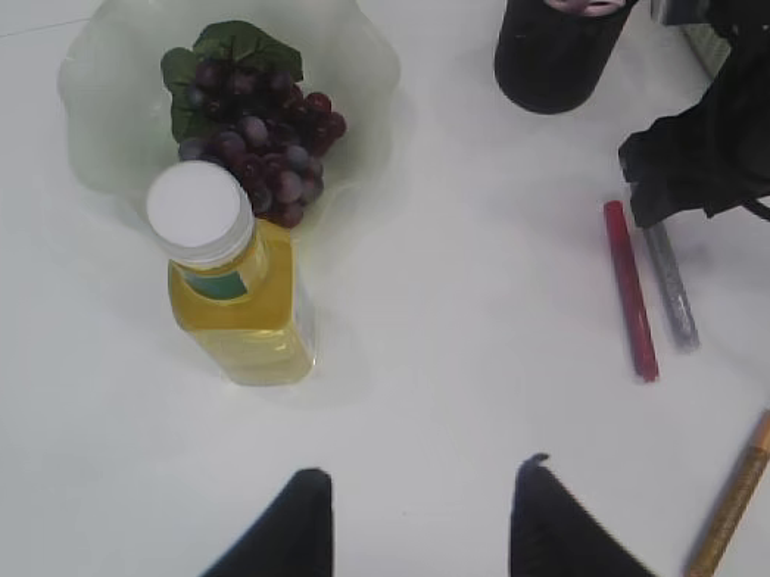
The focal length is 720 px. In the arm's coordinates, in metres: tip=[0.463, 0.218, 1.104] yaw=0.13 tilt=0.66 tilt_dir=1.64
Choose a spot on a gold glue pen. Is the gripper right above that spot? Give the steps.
Gold glue pen: pixel (735, 493)
Spot straight below the gripper: (389, 538)
Error right in the image ≈ 0.214 m
Error up in the image ≈ 0.029 m
Image right, in the arm's axes = (cos(yaw), sin(yaw)) = (cos(0.13), sin(0.13)) = (0.992, 0.130)
Image up, in the arm's axes = (-sin(yaw), cos(yaw)) = (-0.130, 0.992)
Move = error right × image right + error up × image up = 0.214 × (0.992, 0.130) + 0.029 × (-0.130, 0.992) = (0.209, 0.057) m
New position = tip + move = (0.463, 0.218) + (0.209, 0.057) = (0.672, 0.275) m
Distance to move = √(0.209² + 0.057²) = 0.217 m
Lined up (within 0.02 m)? 0.217 ≥ 0.02, so no
